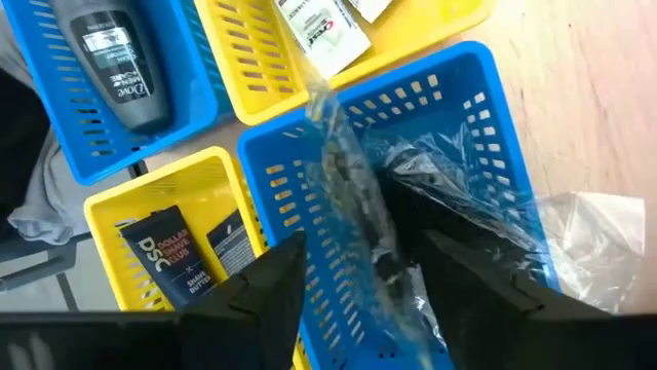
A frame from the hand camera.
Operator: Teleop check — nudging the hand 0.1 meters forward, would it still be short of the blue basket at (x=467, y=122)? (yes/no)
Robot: No
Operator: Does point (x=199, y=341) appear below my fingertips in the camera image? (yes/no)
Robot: Yes
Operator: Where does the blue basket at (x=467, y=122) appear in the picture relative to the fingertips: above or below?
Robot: Above
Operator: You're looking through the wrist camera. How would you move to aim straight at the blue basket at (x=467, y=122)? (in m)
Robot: 0.053 meters right, 0.030 meters up
